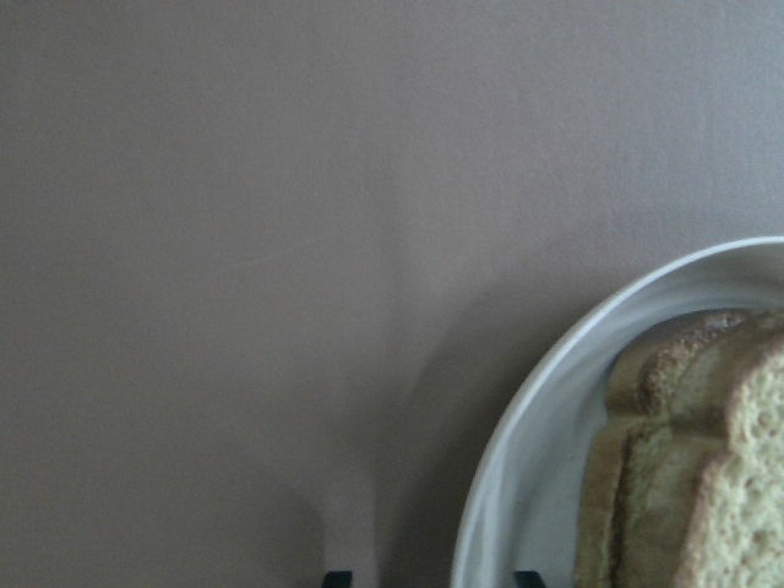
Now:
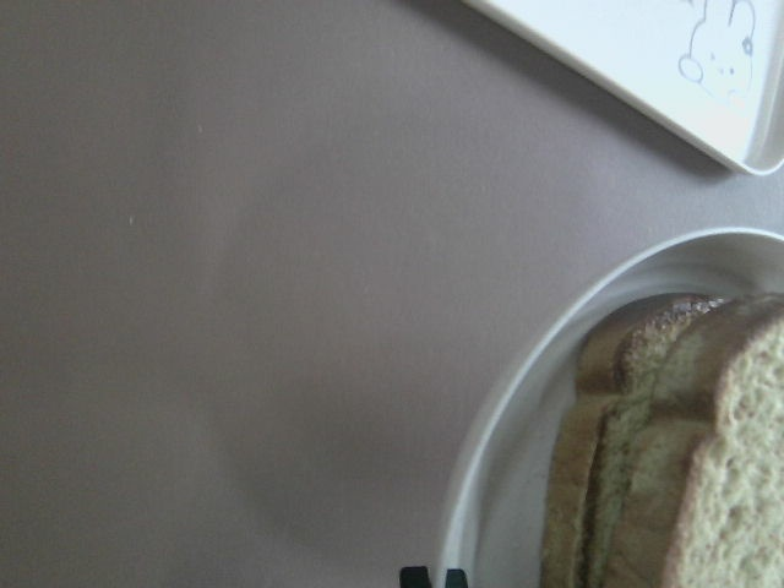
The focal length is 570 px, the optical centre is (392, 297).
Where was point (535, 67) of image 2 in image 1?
out of view
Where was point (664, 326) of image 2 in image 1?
moved
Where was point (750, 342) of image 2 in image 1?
moved
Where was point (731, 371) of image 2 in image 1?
moved
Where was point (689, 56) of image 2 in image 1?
out of view
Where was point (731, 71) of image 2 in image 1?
out of view
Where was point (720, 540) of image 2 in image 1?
moved
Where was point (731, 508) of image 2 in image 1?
moved
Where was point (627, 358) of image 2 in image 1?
moved
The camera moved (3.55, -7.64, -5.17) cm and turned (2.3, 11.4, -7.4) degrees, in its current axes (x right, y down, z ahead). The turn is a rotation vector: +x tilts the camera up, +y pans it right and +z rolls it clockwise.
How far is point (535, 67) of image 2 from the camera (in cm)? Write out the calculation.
Same point in image 1: out of view, so can't triangulate
Estimated depth ≈ 26.2 cm
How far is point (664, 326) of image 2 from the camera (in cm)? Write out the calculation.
Same point in image 1: it moved, so can't triangulate
Estimated depth ≈ 16.1 cm
